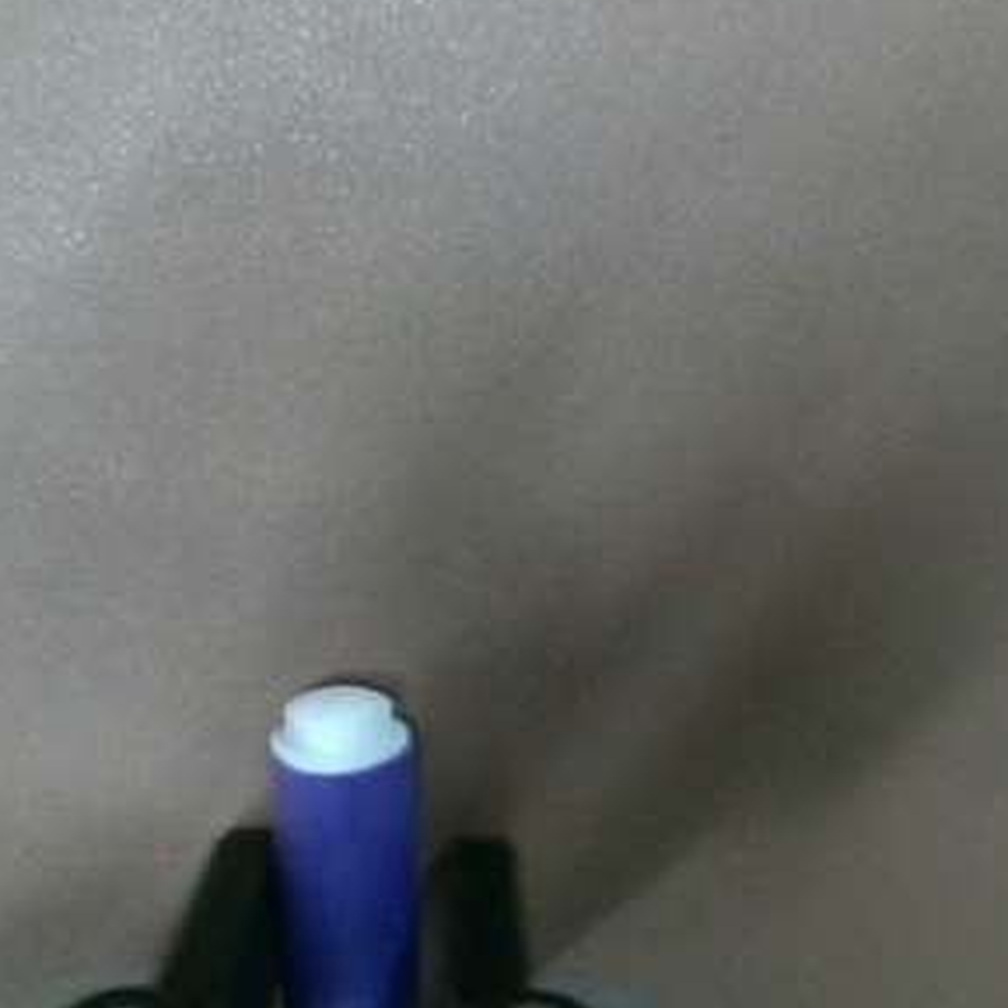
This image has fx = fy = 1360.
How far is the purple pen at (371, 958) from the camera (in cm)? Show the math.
Actual size: about 1.4 cm
Endpoints: (286, 959), (419, 958)
Size in pixels = sqrt((419 - 286)^2 + (959 - 958)^2) = 133 px
Distance = focal length * actual size / size in pixels = 1360 * 1.4 / 133 = 14.3 cm
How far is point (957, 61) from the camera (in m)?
0.148
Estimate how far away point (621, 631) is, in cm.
15.3
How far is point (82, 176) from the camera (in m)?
0.147
